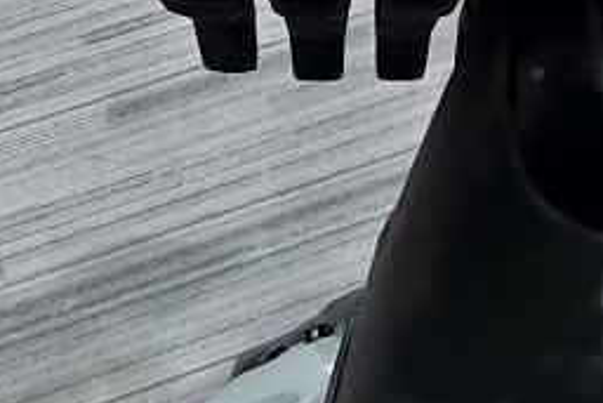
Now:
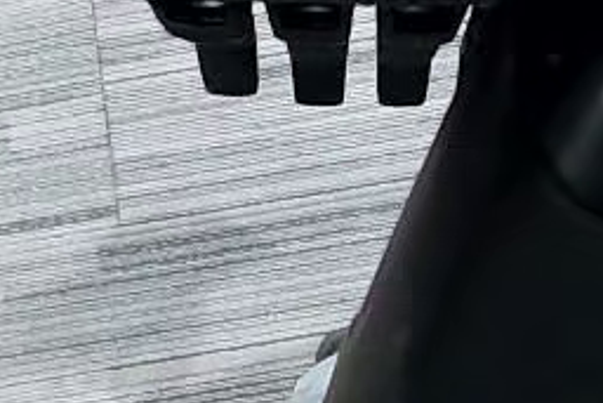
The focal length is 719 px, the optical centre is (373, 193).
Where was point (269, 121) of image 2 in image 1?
[145, 154]
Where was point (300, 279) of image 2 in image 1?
[203, 306]
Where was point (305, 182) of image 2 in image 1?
[191, 210]
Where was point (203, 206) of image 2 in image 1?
[90, 251]
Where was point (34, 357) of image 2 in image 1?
out of view
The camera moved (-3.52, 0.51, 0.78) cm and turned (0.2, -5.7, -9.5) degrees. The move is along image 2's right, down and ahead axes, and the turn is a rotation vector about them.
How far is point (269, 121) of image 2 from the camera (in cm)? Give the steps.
Match in image 1: (145, 154)
Lens distortion: small
Corrected for the turn = (145, 154) rotated by (-0.2, 5.7, 9.5) degrees = (230, 127)
Disparity in x = 230 − 269 = -39 px
Pixels from centre = 230 − 373 = -143 px
Depth = (focal length × move right − pixels from centre × move ahead) / disparity = (719 × (-3.52) − (-143) × 0.78) / (-39) = (-2530.88 − (-111.54)) / (-39) = -2419.34 / (-39) = 62.0 cm
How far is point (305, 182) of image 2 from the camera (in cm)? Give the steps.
Match in image 1: (191, 210)
Lens distortion: small
Corrected for the turn = (191, 210) rotated by (-0.2, 5.7, 9.5) degrees = (265, 188)
Disparity in x = 265 − 305 = -40 px
Pixels from centre = 265 − 373 = -108 px
Depth = (focal length × move right − pixels from centre × move ahead) / disparity = (719 × (-3.52) − (-108) × 0.78) / (-40) = (-2530.88 − (-84.24)) / (-40) = -2446.64 / (-40) = 61.2 cm
